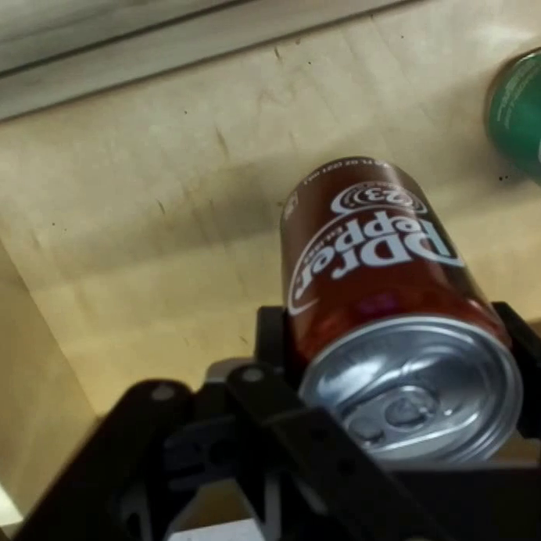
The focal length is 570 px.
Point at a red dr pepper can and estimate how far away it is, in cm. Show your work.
Location: (396, 327)
Opposite edges: (291, 327), (483, 297)
Size in the image = √((483 - 291)² + (327 - 297)²) = 194 px
Real size ≈ 4.8 cm
Depth = focal length × real size / size in the image = 570 × 4.8 / 194 = 14.1 cm
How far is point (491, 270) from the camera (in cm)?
29.6
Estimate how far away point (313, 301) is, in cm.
14.9
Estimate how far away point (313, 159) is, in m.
0.27
